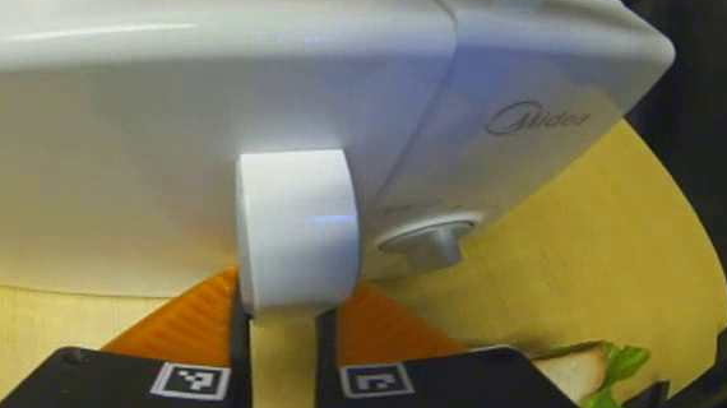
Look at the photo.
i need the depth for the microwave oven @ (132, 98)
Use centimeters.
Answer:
6.4 cm
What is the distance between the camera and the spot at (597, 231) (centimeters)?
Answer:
34.4 cm
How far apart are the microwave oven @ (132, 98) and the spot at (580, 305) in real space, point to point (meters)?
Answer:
0.345 m
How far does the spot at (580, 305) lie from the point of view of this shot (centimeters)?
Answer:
29.5 cm
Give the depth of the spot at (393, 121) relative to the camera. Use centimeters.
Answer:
8.8 cm
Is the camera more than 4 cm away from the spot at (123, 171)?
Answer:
Yes
